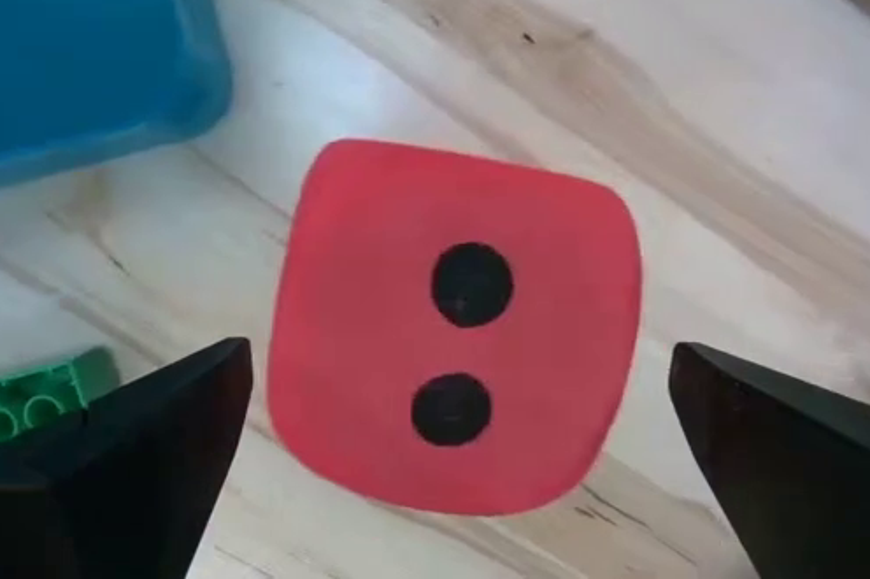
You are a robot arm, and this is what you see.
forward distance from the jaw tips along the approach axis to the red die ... 0.015 metres
